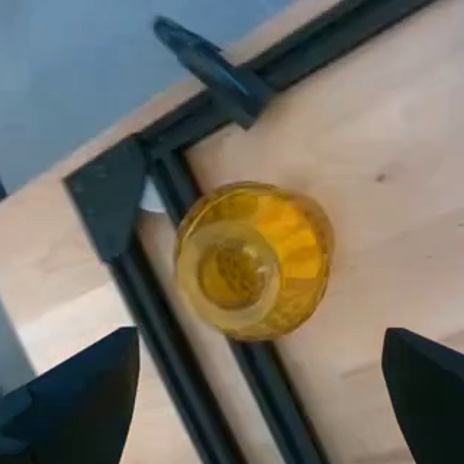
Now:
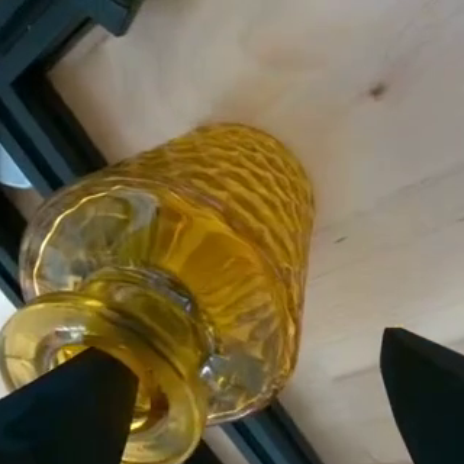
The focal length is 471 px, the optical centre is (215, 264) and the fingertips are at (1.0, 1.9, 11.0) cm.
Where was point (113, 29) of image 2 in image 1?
[246, 126]
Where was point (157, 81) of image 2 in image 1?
[253, 161]
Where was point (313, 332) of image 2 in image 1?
[326, 335]
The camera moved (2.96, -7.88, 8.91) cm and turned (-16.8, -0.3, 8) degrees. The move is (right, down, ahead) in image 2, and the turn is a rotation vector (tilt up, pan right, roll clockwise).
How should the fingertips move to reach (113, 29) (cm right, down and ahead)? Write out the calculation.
Match in image 1: (246, 126)
Lens distortion: small
Corrected for the turn = (246, 126) rotated by (16.8, 0.3, -8) degrees = (220, -47)
Disparity in x = 220 - 113 = 107 px
Pixels from centre = 220 - 215 = 5 px
Depth = (focal length * move right - pixels from centre * move ahead) / disparity = (471 * 2.96 - 5 * 8.91) / 107 = (1394.16 - 44.55) / 107 = 1349.61 / 107 = 12.6 cm
Right of the camera = (x - centre x) * depth / focal length = (113 - 215) * 12.6 / 471 = -2.7 cm
Down from the camera = (y - centre y) * depth / focal length = (29 - 264) * 12.6 / 471 = -6.3 cm
Offset = (right, down, depth) - fingertips = (-2.7, -6.3, 12.6) - (1.0, 1.9, 11.0) = (-3.7, -8.2, 1.6) cm
Between the fingers? no
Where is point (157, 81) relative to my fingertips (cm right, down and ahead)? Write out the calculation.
Match in image 1: (253, 161)
Lens distortion: small
Corrected for the turn = (253, 161) rotated by (16.8, 0.3, -8) degrees = (233, -3)
Disparity in y = -3 - 81 = -84 px
Pixels from centre = -3 - 264 = -267 px
Depth = (focal length * move down - pixels from centre * move ahead) / disparity = (471 * (-7.88) - (-267) * 8.91) / (-84) = (-3711.48 - (-2378.97)) / (-84) = -1332.51 / (-84) = 15.9 cm
Right of the camera = (x - centre x) * depth / focal length = (157 - 215) * 15.9 / 471 = -2.0 cm
Down from the camera = (y - centre y) * depth / focal length = (81 - 264) * 15.9 / 471 = -6.2 cm
Offset = (right, down, depth) - fingertips = (-2.0, -6.2, 15.9) - (1.0, 1.9, 11.0) = (-3.0, -8.1, 4.9) cm
Between the fingers? no
